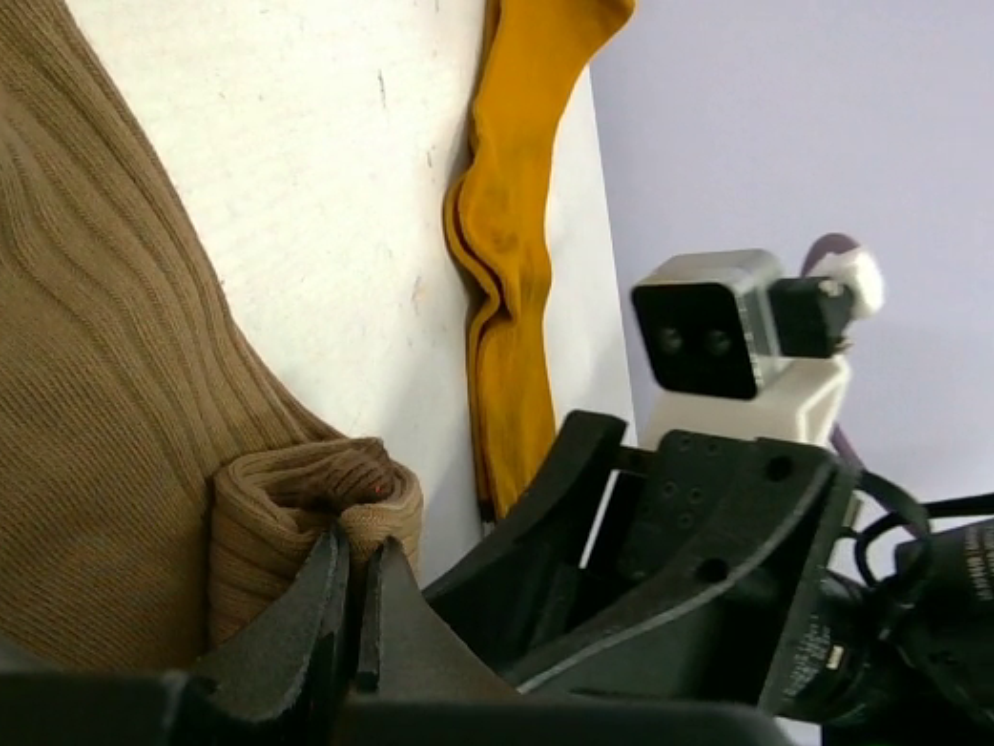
In this image, how far are the gripper's fingertips from the sock at (27, 386)?
0.068m

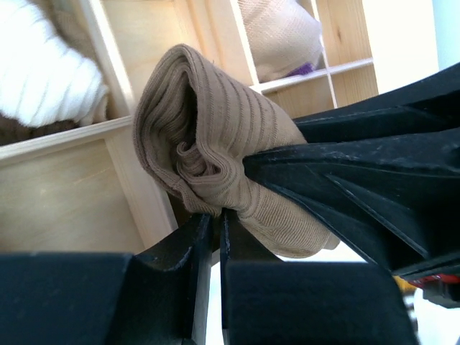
In this image, how far are the gripper's fingertips from the plain tan-brown ribbed fabric sock at (200, 121)?
0.061m

